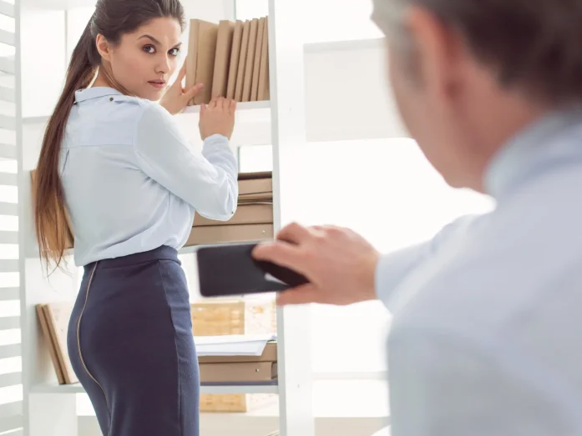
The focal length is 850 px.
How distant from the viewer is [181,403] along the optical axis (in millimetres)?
1953

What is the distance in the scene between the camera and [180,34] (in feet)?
7.28

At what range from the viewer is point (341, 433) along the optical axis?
2707mm

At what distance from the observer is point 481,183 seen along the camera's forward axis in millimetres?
453

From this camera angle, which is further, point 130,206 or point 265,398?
point 265,398

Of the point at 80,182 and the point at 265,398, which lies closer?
the point at 80,182

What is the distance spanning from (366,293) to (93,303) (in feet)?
4.43

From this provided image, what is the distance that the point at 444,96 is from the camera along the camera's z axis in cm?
42

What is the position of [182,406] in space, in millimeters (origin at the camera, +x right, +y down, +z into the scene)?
(-250, 435, 1955)

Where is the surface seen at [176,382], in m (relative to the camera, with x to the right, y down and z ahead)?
(-0.26, 0.38, 1.95)

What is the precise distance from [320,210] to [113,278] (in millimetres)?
1163

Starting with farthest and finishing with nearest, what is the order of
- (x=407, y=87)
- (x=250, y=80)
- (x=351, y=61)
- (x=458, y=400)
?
1. (x=351, y=61)
2. (x=250, y=80)
3. (x=407, y=87)
4. (x=458, y=400)

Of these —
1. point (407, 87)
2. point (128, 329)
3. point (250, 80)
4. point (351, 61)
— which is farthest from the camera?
point (351, 61)

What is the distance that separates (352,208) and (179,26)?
1.03 meters

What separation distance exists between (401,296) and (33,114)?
7.62ft

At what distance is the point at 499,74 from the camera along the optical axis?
0.39 m

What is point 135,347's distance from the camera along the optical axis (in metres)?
1.93

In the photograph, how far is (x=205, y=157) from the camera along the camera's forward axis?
2203mm

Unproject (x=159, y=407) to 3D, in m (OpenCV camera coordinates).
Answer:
(-0.30, 0.43, 1.92)

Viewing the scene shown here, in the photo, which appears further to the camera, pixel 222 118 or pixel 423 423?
pixel 222 118

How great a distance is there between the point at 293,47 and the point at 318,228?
69.3 inches

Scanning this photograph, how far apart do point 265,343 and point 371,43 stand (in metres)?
1.20

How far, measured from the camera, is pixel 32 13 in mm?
2583
